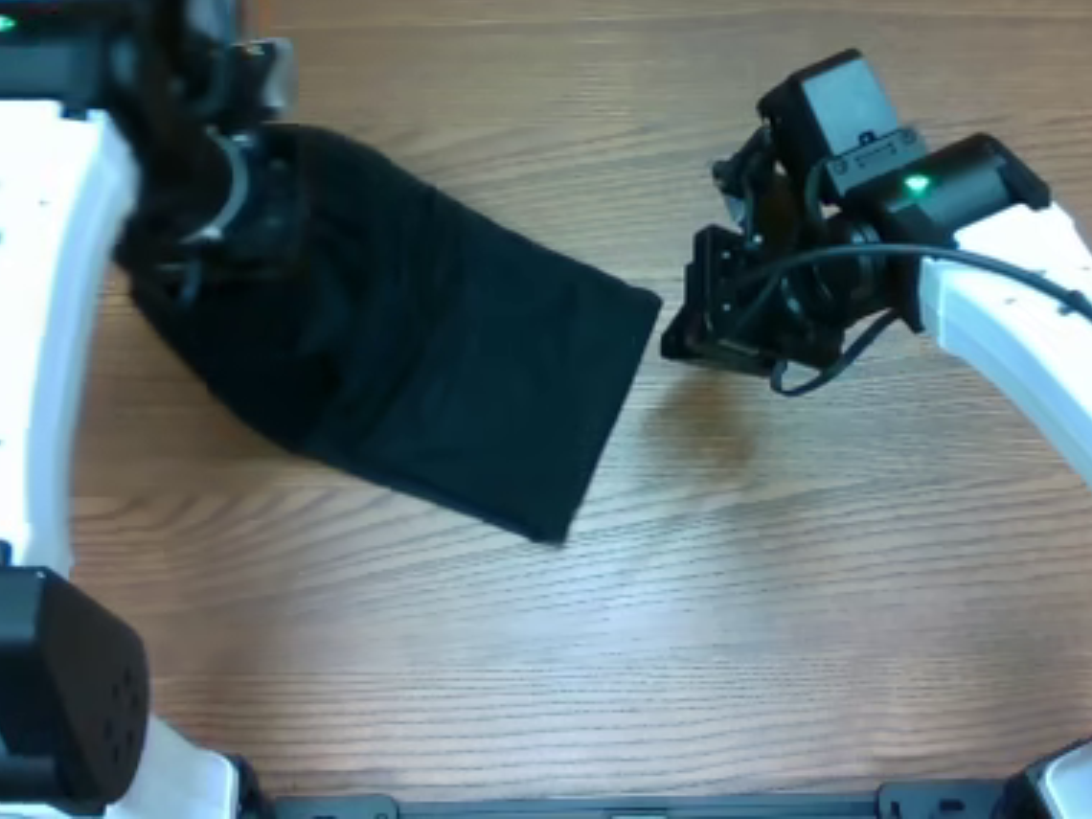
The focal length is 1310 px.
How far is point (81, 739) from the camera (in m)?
0.441
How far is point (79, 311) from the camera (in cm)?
49.8
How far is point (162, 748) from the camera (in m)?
0.599
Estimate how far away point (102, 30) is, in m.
0.507
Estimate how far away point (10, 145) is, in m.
0.484
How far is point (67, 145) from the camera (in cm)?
48.5
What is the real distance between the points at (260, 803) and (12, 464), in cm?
34.8
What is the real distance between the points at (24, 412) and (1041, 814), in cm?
54.6
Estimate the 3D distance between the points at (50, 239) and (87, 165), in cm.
3.6
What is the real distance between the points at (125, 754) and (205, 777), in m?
0.186
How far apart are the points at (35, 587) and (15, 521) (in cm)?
2.8
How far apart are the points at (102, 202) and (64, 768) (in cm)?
20.8
